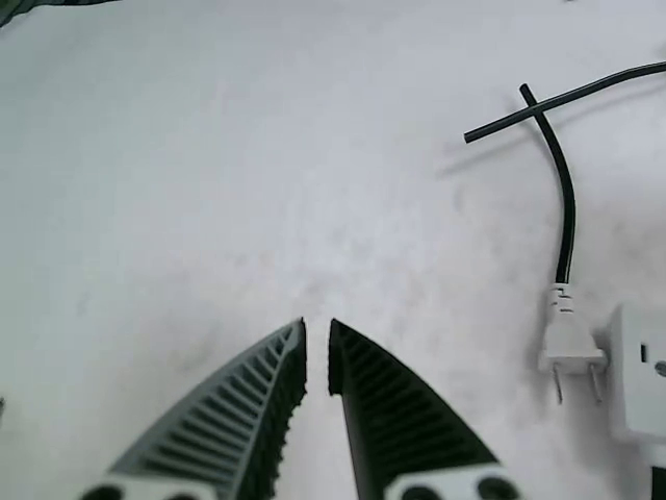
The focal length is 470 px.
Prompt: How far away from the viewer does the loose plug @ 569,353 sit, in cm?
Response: 17.1 centimeters

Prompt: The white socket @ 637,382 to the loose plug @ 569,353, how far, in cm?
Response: 2.3 centimeters

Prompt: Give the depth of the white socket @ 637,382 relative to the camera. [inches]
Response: 6.0 inches

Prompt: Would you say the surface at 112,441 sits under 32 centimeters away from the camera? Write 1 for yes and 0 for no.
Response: 1

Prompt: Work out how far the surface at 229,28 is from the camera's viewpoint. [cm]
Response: 31.0 centimeters

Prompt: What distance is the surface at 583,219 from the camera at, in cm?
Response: 20.1 centimeters

